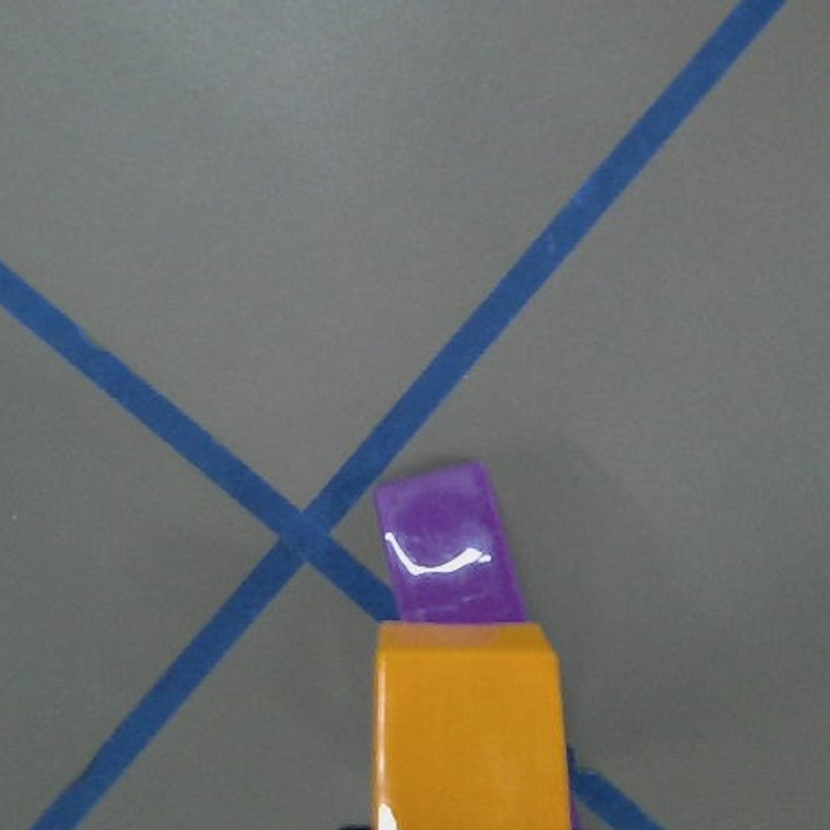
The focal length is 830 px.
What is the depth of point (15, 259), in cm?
24.0
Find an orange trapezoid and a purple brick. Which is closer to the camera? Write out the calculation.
Orange trapezoid: pixel (466, 734), depth ≈ 14.0 cm
Purple brick: pixel (445, 544), depth ≈ 21.1 cm
Comparison: 14.0 < 21.1
Answer: orange trapezoid
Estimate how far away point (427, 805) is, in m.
0.137
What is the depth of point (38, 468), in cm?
24.0
